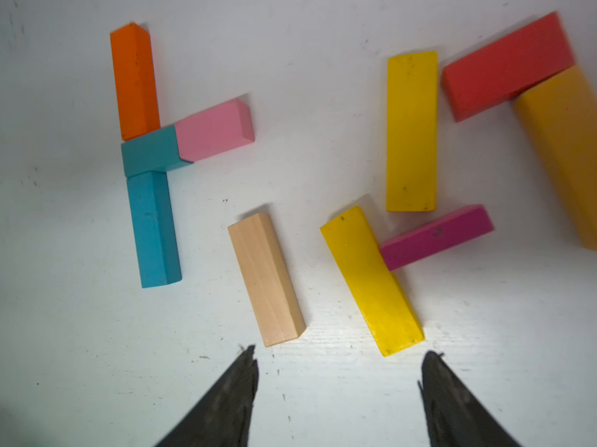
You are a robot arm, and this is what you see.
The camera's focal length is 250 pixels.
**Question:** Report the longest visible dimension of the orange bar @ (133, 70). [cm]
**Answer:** It comes to about 8.8 cm.

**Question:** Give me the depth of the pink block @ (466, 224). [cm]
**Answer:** That's 13.6 cm.

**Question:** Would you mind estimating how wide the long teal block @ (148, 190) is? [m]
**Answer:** Something like 0.032 m.

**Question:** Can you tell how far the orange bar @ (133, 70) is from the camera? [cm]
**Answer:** Around 20.9 cm.

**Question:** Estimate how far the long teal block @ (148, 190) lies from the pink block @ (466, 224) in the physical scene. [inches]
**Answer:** I get 9.3 in.

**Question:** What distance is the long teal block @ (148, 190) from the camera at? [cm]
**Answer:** Around 20.7 cm.

